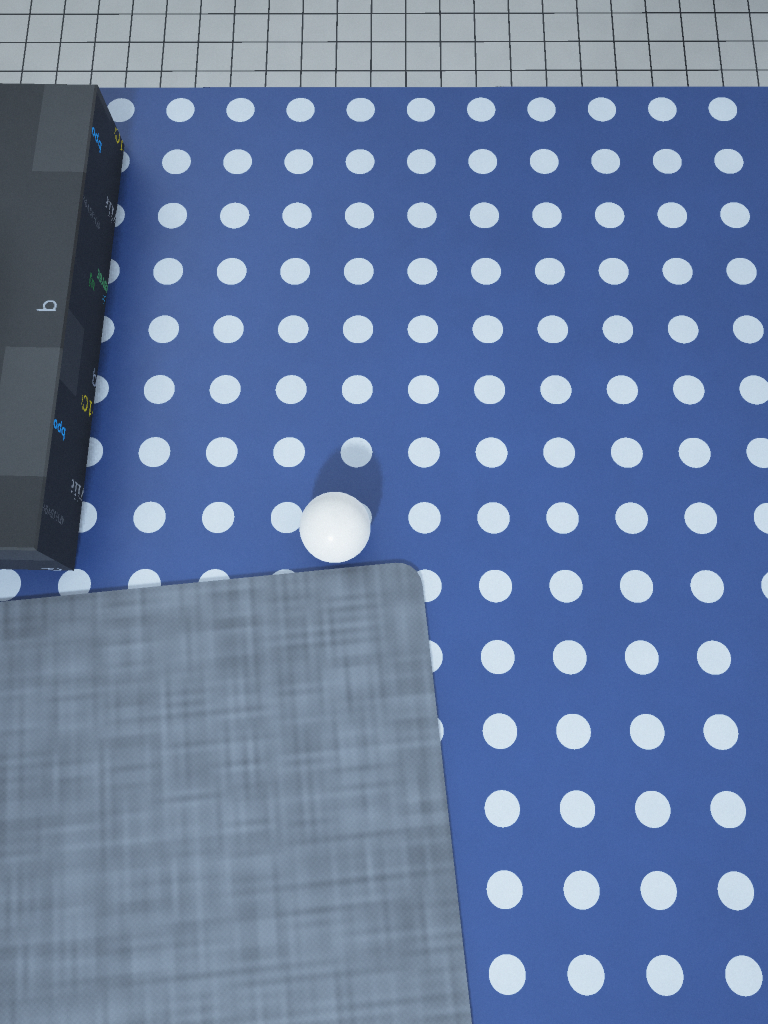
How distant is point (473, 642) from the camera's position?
307 millimetres

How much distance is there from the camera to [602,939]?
11.09 inches

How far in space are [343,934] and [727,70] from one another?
4.006 ft

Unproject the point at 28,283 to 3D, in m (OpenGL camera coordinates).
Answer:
(-0.125, 0.081, -0.305)

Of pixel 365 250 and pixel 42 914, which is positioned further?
pixel 365 250

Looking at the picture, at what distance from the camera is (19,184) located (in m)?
0.32

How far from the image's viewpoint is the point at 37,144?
1.048 feet

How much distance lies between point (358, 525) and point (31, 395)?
0.12 m

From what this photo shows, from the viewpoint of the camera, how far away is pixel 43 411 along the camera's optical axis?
0.959ft

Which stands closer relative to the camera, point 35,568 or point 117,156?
point 35,568

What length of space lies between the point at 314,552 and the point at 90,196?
15.9cm

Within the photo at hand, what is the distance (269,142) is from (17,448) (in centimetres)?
16.9

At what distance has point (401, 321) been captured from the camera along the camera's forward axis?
0.34 metres

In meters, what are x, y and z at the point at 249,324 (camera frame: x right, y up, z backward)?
(-0.053, 0.074, -0.339)

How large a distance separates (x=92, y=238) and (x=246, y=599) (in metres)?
0.15

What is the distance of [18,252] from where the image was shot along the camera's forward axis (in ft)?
1.01

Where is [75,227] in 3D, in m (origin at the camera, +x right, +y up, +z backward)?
(-0.111, 0.102, -0.310)

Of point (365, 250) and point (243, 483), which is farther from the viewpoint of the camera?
point (365, 250)

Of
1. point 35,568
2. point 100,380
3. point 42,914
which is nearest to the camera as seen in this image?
point 42,914

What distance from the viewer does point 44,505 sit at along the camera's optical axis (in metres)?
0.29

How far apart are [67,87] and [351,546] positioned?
0.20 meters

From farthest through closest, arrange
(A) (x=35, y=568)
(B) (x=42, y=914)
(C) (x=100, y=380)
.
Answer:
(C) (x=100, y=380) > (A) (x=35, y=568) > (B) (x=42, y=914)

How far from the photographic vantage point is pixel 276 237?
13.75 inches
